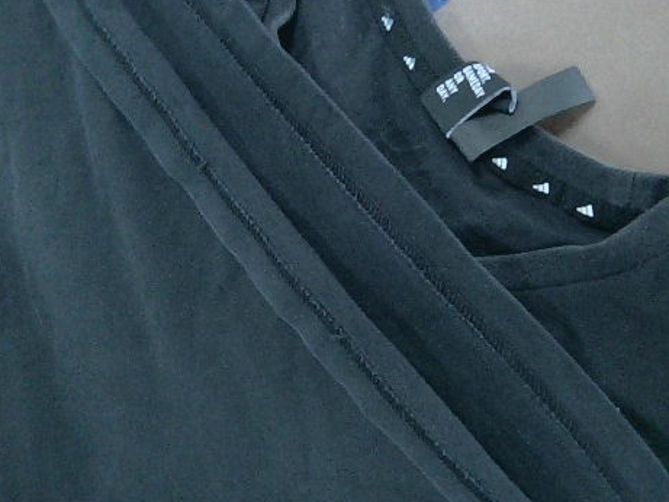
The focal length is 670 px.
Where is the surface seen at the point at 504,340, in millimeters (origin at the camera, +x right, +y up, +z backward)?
(67, -35, -265)

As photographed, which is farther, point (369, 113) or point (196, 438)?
point (196, 438)

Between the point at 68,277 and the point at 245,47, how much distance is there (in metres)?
0.15

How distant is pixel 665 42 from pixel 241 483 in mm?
258

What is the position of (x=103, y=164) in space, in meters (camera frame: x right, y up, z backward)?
(-0.113, 0.043, -0.335)

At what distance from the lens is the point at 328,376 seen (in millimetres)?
293

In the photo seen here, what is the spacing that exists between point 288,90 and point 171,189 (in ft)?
0.24

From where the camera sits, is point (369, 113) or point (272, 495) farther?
point (272, 495)

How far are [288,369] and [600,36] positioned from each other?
189 mm

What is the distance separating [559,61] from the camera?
25.8cm

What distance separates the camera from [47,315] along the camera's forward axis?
351 mm

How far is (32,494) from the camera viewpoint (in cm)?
35.6

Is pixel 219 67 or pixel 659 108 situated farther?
pixel 219 67

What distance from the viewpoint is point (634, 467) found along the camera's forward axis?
0.815 ft

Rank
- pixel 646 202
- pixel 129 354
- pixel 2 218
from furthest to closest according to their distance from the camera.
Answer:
1. pixel 2 218
2. pixel 129 354
3. pixel 646 202

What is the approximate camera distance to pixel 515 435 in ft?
0.87

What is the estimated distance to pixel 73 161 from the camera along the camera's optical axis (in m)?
0.34

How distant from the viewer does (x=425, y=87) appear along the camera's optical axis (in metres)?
0.28

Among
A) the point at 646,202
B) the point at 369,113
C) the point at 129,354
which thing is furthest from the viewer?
the point at 129,354

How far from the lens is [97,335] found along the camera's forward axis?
33.9cm

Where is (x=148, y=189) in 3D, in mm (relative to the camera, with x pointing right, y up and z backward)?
(-89, 30, -328)

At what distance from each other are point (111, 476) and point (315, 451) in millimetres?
111

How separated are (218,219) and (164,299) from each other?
4.8 centimetres
